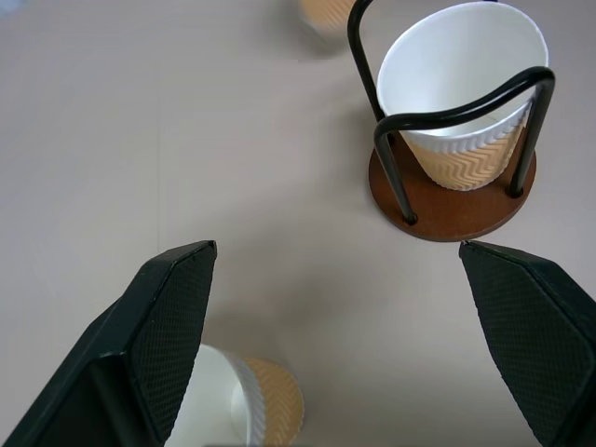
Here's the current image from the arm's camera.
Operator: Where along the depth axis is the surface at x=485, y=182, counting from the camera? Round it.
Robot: around 9 inches
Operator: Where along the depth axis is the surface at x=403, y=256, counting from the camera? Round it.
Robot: around 10 inches
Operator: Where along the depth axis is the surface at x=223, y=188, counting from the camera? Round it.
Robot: around 13 inches
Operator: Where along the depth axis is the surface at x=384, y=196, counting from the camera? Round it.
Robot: around 10 inches
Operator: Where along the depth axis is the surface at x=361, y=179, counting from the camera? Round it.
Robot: around 11 inches
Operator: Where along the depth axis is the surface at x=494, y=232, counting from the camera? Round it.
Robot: around 9 inches
